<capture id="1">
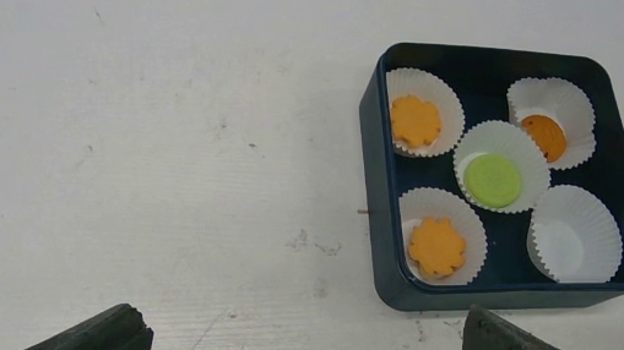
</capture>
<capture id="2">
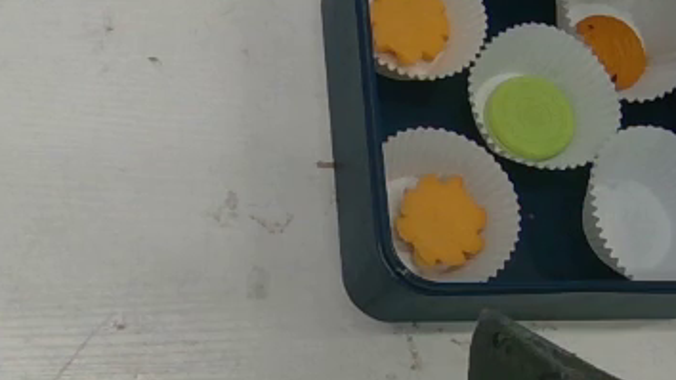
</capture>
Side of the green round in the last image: right.
